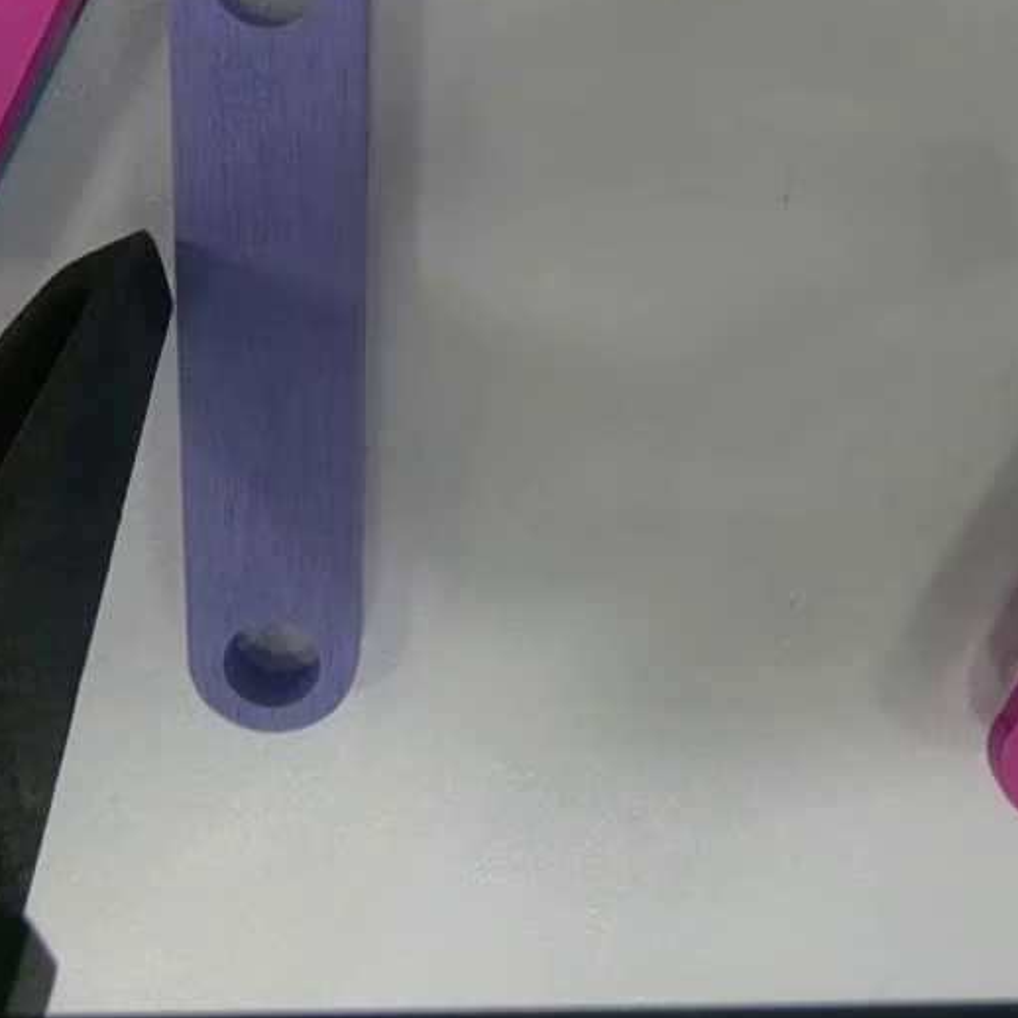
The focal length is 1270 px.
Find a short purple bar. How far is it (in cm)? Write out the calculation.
Position in the image: (274, 317)
Edges: (175, 301), (366, 301)
Apparent size = 366 - 175 = 191 px
Real size ~ 1.9 cm
Depth = focal length * real size / apparent size = 1270 * 1.9 / 191 = 12.6 cm
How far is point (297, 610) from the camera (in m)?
0.134
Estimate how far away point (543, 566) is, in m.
0.142
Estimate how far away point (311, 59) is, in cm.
12.0
